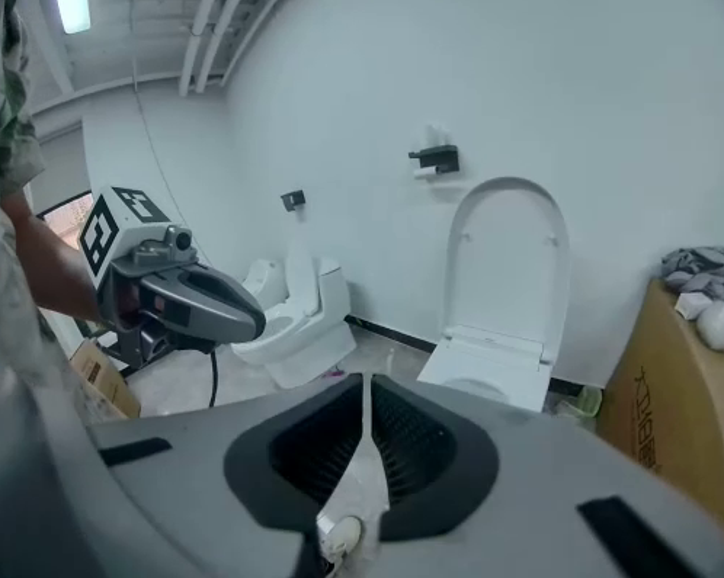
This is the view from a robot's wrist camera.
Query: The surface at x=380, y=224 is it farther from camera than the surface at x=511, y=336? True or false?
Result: True.
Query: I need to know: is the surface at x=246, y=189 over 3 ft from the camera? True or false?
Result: True.
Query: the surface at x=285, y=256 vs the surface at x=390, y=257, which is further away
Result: The surface at x=285, y=256.
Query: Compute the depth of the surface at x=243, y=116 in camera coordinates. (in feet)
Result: Approximately 5.5 ft.
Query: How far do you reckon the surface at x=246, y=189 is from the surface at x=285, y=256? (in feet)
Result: Approximately 3.1 ft.
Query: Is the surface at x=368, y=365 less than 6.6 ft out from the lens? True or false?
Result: True.
